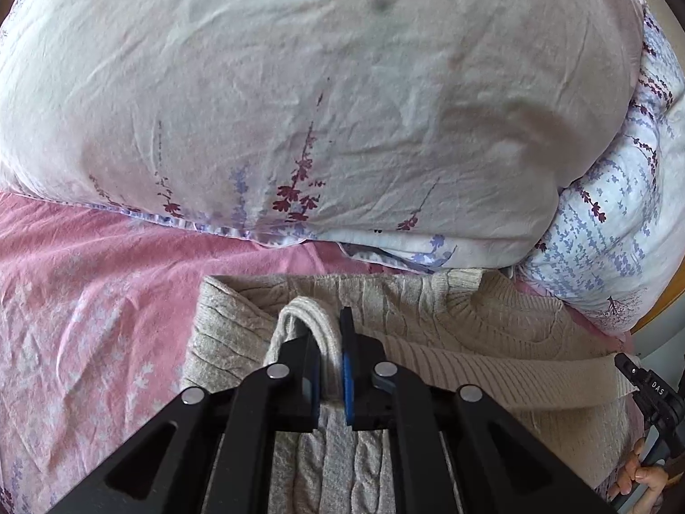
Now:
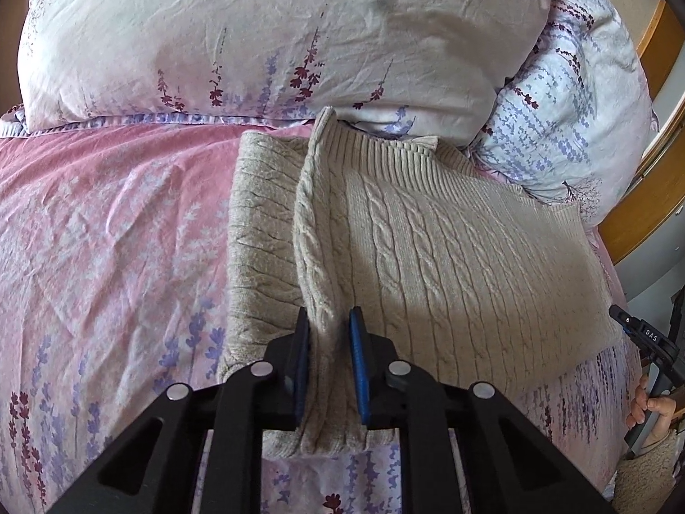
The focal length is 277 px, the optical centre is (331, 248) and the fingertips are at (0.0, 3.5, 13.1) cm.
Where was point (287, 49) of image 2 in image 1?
[262, 159]
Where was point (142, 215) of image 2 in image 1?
[90, 366]
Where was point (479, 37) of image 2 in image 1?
[568, 137]
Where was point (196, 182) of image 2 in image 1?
[150, 331]
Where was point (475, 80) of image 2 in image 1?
[545, 194]
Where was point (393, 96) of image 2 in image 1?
[431, 227]
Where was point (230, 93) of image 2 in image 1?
[190, 208]
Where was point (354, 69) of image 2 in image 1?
[375, 191]
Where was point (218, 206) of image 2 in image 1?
[174, 374]
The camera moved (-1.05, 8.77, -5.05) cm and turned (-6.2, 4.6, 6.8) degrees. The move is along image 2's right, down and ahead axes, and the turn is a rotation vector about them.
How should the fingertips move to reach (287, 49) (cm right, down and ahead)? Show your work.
Same point in image 1: (262, 159)
Lens distortion: too large to triangulate
Depth ≈ 14.3 cm
Right of the camera ≈ -2.8 cm
Down from the camera ≈ -12.8 cm
From the fingertips = (right, down, depth) − fingertips = (-2.8, -12.8, 14.3) − (0.0, 3.5, 13.1) = (-2.8, -16.3, 1.2) cm
Would the fingertips close on that exact spot? no
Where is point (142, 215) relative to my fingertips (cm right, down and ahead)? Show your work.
Same point in image 1: (90, 366)
Lens distortion: too large to triangulate
Depth ≈ 14.1 cm
Right of the camera ≈ -11.6 cm
Down from the camera ≈ -2.1 cm
From the fingertips = (right, down, depth) − fingertips = (-11.6, -2.1, 14.1) − (0.0, 3.5, 13.1) = (-11.6, -5.6, 1.0) cm
Would the fingertips close on that exact spot? no
